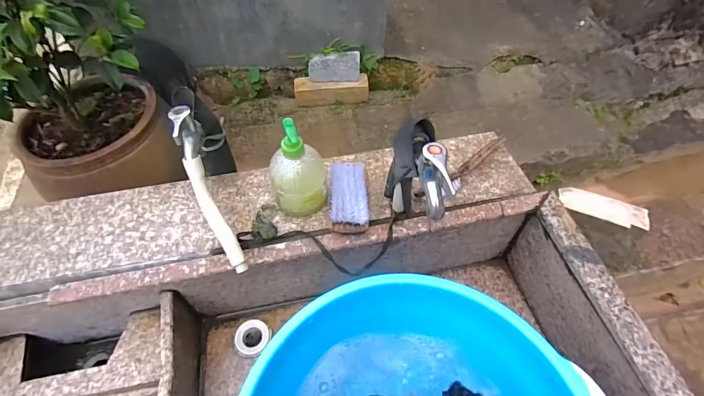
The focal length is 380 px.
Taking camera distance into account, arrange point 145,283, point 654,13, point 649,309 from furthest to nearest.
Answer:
point 654,13 → point 649,309 → point 145,283

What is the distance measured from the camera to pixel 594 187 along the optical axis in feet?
4.540

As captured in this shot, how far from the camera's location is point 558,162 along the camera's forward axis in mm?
1300

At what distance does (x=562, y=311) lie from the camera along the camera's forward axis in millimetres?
604

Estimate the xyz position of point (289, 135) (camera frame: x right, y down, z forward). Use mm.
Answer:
(-82, -81, 490)

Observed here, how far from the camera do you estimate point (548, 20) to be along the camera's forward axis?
166.1 centimetres

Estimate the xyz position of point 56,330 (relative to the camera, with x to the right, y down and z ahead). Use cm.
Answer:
(-49.1, 22.1, 62.0)

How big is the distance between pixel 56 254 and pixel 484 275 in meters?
0.739

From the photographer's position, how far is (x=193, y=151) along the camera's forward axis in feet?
1.731

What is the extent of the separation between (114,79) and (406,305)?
0.755 metres

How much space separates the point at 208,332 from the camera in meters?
0.688

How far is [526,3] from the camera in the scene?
1745mm

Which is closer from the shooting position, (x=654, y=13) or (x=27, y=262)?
(x=27, y=262)

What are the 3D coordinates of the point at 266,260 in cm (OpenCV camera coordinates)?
(-12.7, 9.4, 56.2)

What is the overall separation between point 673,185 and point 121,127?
1.820 metres

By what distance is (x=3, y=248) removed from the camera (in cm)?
58.2

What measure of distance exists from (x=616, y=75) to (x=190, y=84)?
1636 mm

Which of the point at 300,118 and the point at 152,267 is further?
the point at 300,118

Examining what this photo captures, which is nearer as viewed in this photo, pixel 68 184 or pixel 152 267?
pixel 152 267

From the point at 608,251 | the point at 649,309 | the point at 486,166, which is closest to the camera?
the point at 486,166

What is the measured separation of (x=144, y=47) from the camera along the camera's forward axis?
1103 mm

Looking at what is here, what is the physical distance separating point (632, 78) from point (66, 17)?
1848mm

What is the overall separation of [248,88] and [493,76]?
0.927m
